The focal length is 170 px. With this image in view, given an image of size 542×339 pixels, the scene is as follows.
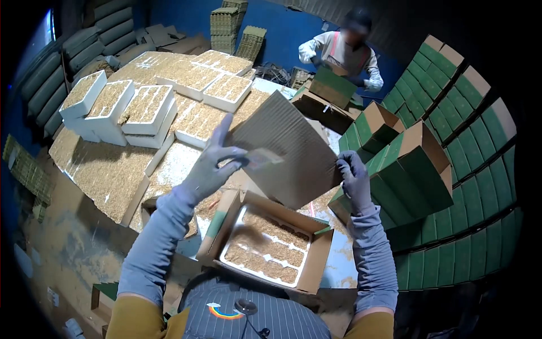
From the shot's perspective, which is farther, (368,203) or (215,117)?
(215,117)

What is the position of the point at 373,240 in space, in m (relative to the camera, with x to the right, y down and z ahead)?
(0.225, 0.150, 0.277)

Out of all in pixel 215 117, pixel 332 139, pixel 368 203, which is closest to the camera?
pixel 368 203

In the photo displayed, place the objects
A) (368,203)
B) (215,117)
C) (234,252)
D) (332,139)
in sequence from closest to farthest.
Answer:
(368,203), (234,252), (215,117), (332,139)

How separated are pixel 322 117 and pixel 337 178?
0.691m

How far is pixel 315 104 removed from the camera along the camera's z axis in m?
0.921

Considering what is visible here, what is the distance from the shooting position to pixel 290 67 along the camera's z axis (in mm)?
2577

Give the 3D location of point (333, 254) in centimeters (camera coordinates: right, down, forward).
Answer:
(32.0, 39.8, 67.2)

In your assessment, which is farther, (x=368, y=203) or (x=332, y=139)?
(x=332, y=139)

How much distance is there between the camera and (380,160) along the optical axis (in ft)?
1.677

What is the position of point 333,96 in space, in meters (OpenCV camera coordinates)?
(0.418, -0.421, 0.917)

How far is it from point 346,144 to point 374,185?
17.89 inches

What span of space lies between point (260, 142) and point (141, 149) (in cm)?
59.5

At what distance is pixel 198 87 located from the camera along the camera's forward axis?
31.19 inches

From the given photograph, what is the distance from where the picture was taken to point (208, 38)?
2361mm

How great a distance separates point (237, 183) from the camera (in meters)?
0.723

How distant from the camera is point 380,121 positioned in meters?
0.650

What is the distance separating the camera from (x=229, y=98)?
0.790 meters

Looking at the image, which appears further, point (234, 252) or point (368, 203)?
point (234, 252)

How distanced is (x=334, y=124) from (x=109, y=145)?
1.221 m

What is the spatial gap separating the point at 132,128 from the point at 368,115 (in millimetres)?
1083

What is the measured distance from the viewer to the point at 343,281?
0.591 metres

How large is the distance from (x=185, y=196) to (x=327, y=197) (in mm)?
686
